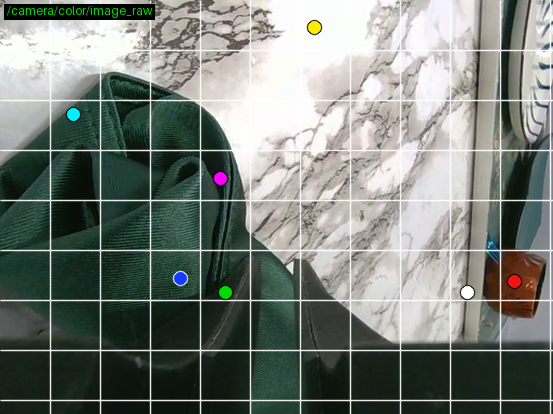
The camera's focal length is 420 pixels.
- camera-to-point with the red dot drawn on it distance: 45.5 centimetres
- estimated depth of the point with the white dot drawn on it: 47.0 centimetres
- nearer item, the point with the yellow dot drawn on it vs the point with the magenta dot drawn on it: the point with the magenta dot drawn on it
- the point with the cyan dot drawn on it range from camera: 11.2 centimetres
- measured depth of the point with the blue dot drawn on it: 11.8 centimetres
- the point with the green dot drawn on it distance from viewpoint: 11.0 centimetres
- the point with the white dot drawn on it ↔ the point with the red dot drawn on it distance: 5.2 centimetres
